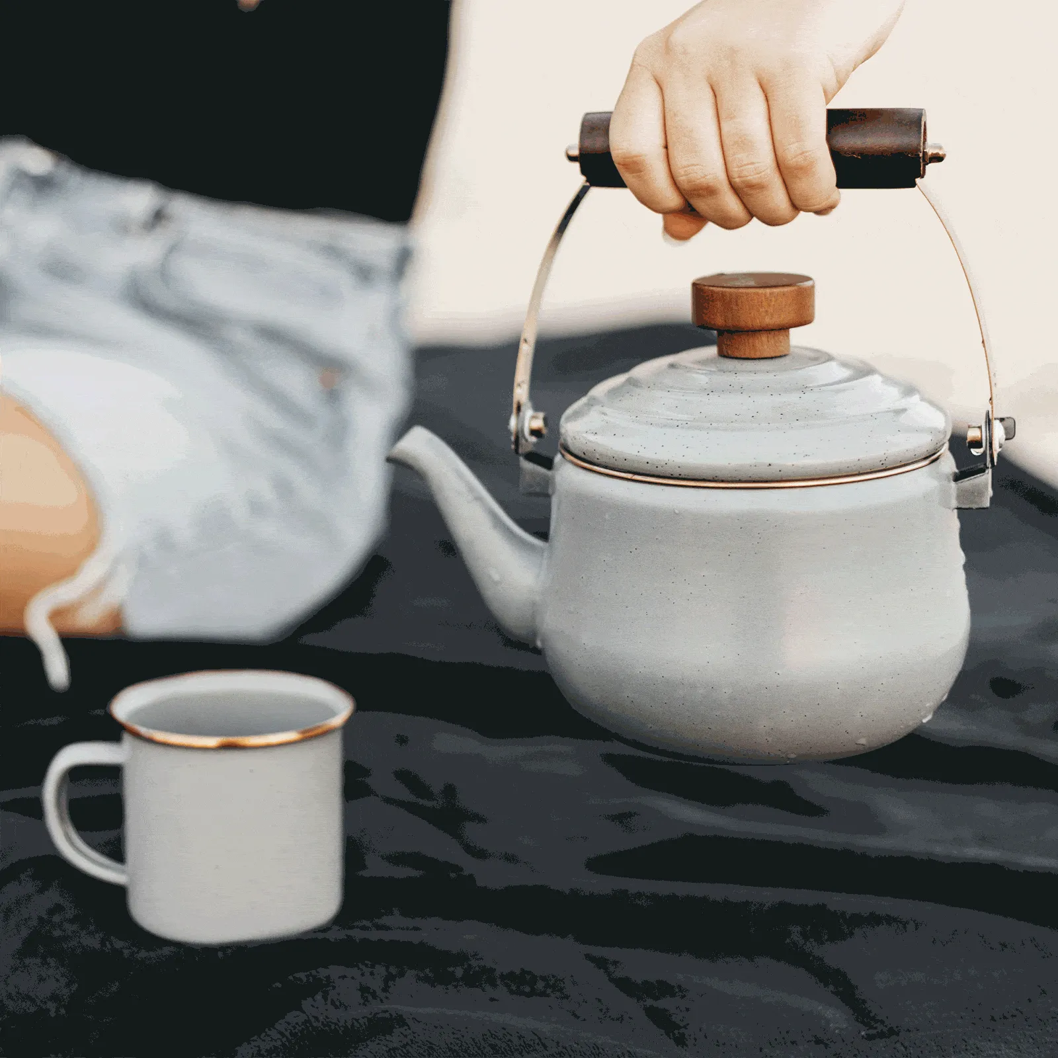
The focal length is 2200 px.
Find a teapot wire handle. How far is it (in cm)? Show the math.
Position in the image: (534, 421)
Endpoints: (522, 341), (992, 354)
Span in pixels = √((992 - 522)² + (354 - 341)²) = 470 px
Real span ≈ 17.9 cm
Depth = focal length × real span / span in pixels = 2200 × 17.9 / 470 = 83.8 cm
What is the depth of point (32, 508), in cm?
103.9
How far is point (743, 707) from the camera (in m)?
0.76
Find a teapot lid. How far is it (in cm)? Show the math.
Position in the image: (754, 400)
Endpoints: (563, 416), (941, 410)
Span in pixels = √((941 - 563)² + (416 - 410)²) = 378 px
Real span ≈ 13.3 cm
Depth = focal length × real span / span in pixels = 2200 × 13.3 / 378 = 77.4 cm
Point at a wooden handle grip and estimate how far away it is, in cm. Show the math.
Position in the image: (848, 143)
Endpoints: (571, 156), (939, 149)
Span in pixels = √((939 - 571)² + (156 - 149)²) = 368 px
Real span ≈ 12.8 cm
Depth = focal length × real span / span in pixels = 2200 × 12.8 / 368 = 76.5 cm
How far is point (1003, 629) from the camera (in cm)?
100.3
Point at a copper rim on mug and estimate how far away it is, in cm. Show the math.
Position in the image: (231, 684)
Endpoints: (108, 709), (356, 705)
Span in pixels = √((356 - 108)² + (709 - 705)²) = 248 px
Real span ≈ 9.1 cm
Depth = focal length × real span / span in pixels = 2200 × 9.1 / 248 = 80.7 cm
